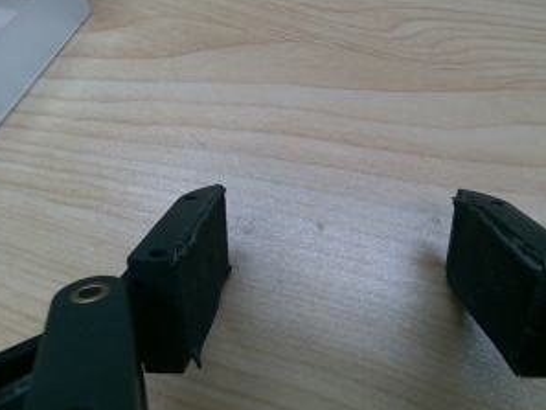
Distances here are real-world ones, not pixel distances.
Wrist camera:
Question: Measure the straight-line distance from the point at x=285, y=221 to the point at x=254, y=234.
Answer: Approx. 1.0 cm.

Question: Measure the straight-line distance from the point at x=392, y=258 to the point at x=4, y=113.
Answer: Approx. 13.2 cm.

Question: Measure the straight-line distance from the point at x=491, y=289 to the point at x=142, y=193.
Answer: Approx. 9.5 cm.

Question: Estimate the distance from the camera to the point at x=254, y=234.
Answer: Approx. 11.3 cm.

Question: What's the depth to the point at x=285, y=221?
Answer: Approx. 11.4 cm.

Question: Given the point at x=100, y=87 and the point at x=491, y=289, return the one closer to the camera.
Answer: The point at x=491, y=289.

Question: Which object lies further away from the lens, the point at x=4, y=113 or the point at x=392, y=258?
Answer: The point at x=4, y=113.

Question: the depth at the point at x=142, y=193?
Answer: Approx. 12.1 cm.

